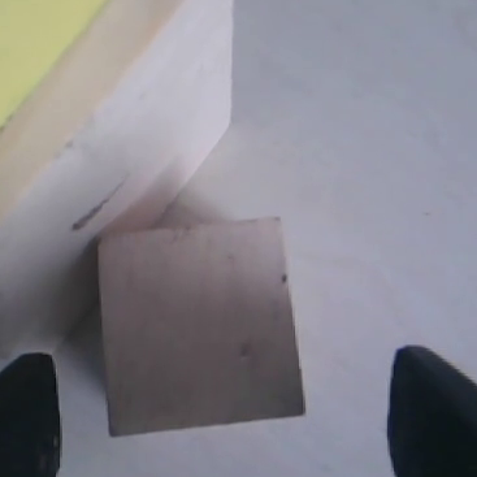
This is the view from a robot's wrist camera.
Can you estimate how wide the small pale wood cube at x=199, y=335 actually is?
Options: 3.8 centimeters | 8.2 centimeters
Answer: 3.8 centimeters
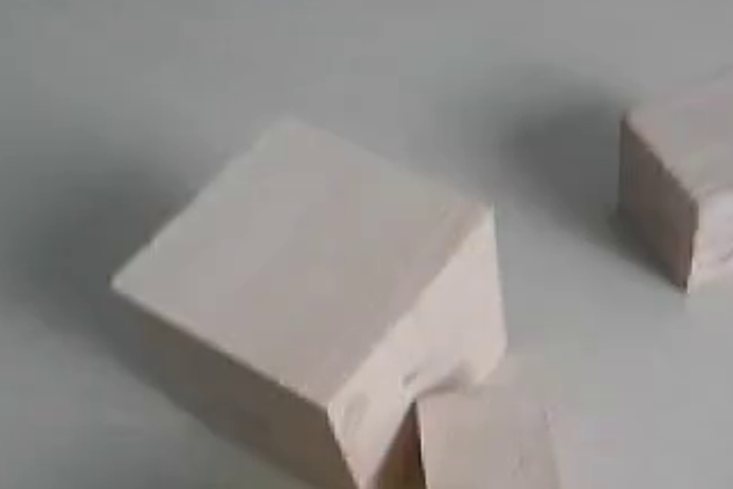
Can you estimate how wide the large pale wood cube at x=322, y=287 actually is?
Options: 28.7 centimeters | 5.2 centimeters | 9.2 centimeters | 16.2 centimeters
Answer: 9.2 centimeters
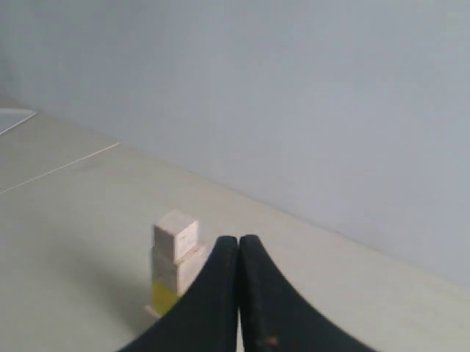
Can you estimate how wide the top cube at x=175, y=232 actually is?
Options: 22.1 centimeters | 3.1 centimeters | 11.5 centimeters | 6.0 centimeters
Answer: 6.0 centimeters
